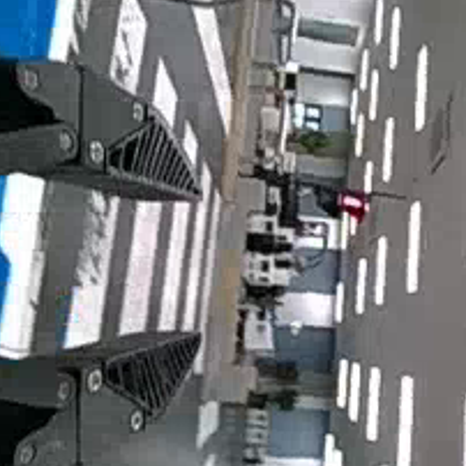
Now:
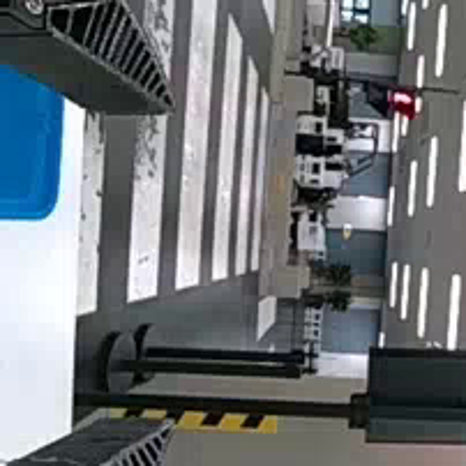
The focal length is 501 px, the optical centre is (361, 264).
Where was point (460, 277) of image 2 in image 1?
[412, 379]
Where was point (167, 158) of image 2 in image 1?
[112, 262]
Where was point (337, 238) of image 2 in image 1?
[286, 336]
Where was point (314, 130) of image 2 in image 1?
[265, 229]
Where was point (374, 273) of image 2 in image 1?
[323, 370]
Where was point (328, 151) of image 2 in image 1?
[278, 249]
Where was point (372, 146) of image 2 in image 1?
[322, 244]
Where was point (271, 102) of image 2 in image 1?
[223, 202]
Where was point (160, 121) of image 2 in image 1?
[108, 225]
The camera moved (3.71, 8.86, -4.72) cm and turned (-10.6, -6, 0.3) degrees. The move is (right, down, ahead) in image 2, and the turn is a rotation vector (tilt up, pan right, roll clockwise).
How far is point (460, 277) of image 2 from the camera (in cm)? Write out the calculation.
In image 1: (412, 379)
Lens distortion: small
Corrected for the turn = (412, 379) rotated by (10.6, 6, -0.3) degrees = (464, 285)
Disparity in y = 285 - 277 = 8 px, too small to triangulate
Depth by eye ≈ 621.7 cm
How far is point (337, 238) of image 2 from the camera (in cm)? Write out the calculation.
In image 1: (286, 336)
Lens distortion: small
Corrected for the turn = (286, 336) rotated by (10.6, 6, -0.3) degrees = (340, 243)
Disparity in y = 243 - 238 = 5 px, too small to triangulate
Depth by eye ≈ 1099.9 cm
